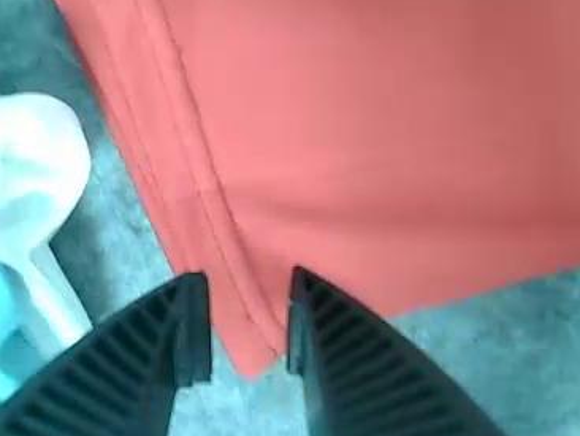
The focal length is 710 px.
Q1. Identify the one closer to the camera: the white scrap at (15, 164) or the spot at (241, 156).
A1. white scrap at (15, 164)

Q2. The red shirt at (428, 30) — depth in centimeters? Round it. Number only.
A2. 21

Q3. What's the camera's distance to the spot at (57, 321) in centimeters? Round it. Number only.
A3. 20

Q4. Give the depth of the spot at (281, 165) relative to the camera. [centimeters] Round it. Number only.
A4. 21

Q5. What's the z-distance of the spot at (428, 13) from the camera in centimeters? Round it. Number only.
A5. 20

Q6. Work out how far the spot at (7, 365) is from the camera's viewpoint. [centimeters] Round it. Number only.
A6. 18

